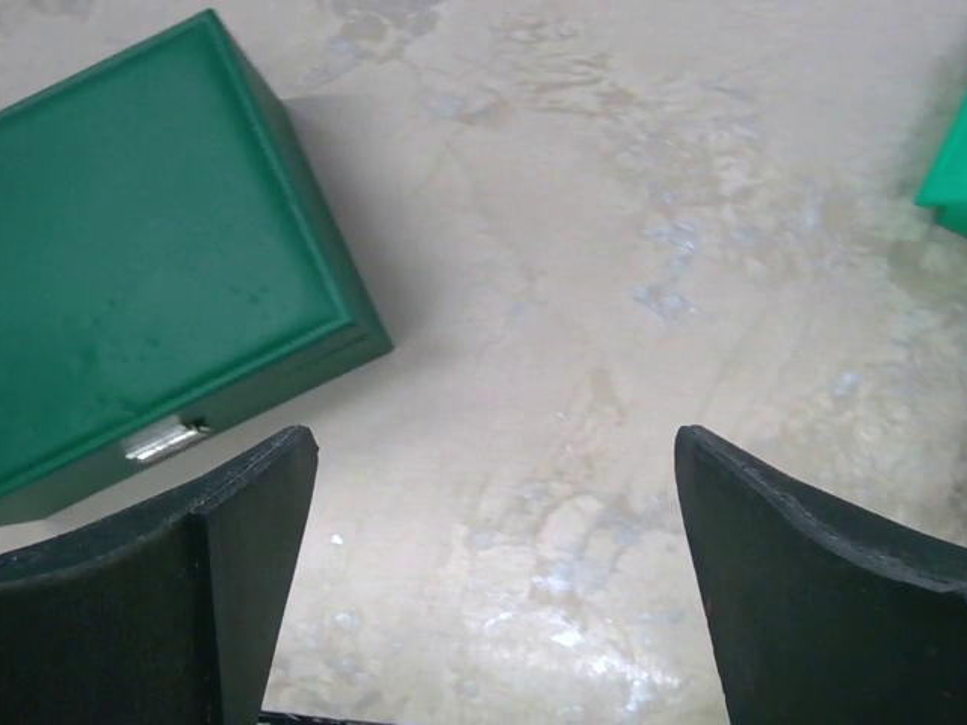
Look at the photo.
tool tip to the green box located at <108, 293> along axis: 131 mm
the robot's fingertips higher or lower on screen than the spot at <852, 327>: Lower
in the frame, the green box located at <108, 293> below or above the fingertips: Above
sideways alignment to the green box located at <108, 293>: Left: 176 mm
